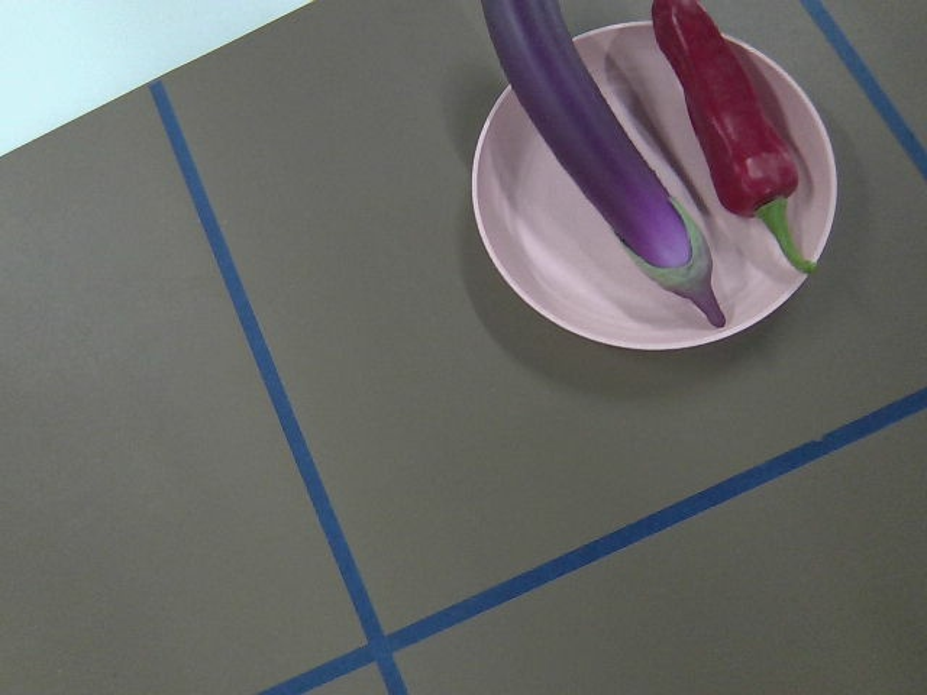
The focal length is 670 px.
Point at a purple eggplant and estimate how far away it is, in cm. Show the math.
Position in the image: (555, 87)
Edges: (575, 180), (632, 144)
Size in the image = √((632 - 575)² + (180 - 144)²) = 67 px
True size ≈ 3.6 cm
Depth = focal length · true size / size in the image = 670 · 3.6 / 67 = 36.0 cm
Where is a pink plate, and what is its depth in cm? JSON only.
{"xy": [552, 246], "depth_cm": 40.0}
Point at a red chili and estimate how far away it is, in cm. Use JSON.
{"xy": [751, 165], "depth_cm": 36.5}
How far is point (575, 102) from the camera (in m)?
0.357
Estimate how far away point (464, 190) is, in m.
0.421
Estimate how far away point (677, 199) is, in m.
0.399
